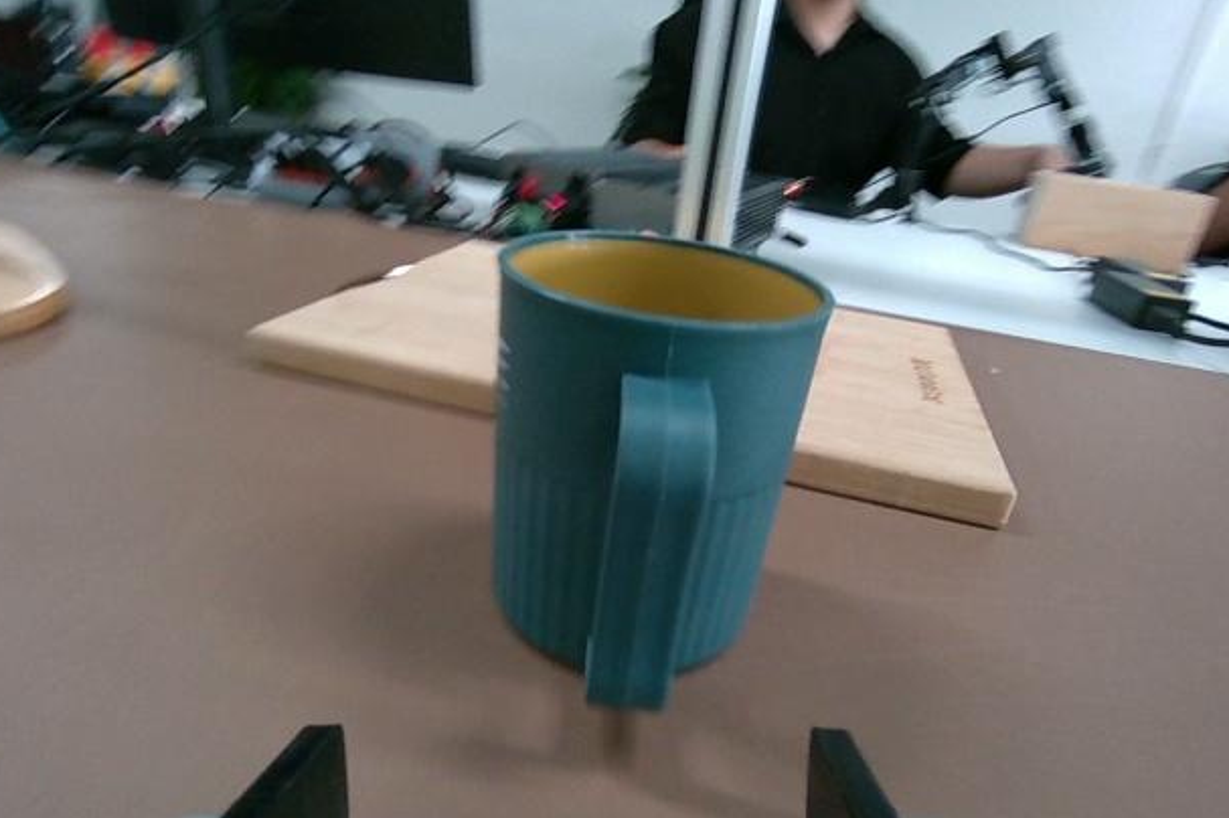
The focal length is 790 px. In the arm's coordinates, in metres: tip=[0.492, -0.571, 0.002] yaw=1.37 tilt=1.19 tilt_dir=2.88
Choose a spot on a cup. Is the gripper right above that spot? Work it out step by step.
Cup: at (650, 438)
Spot straight below the gripper: (573, 798)
Offset right in the picture ≈ 0.006 m
Offset up in the picture ≈ 0.016 m
Picture right, in the arm's axes = (cos(yaw), sin(yaw)) = (cos(1.37), sin(1.37)) = (0.199, 0.980)
Picture up, in the arm's axes = (-sin(yaw), cos(yaw)) = (-0.980, 0.199)
Move = offset right × picture right + offset up × picture up = 0.006 × (0.199, 0.980) + 0.016 × (-0.980, 0.199) = (-0.014, 0.009) m
Goal = tip + move = (0.492, -0.571) + (-0.014, 0.009) = (0.478, -0.562) m
Length of the move = √((-0.014)² + 0.009²) = 0.017 m
Lined up (within 0.02 m)? 0.017 < 0.02, so yes
